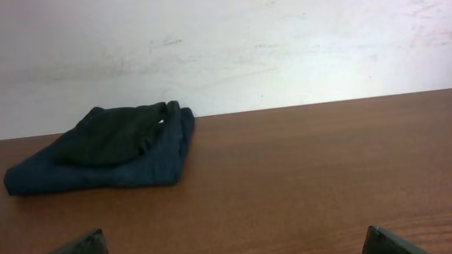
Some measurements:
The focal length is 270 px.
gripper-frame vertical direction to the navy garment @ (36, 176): down
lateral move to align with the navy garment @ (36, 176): 30.1 centimetres left
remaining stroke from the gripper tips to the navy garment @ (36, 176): 26.1 centimetres
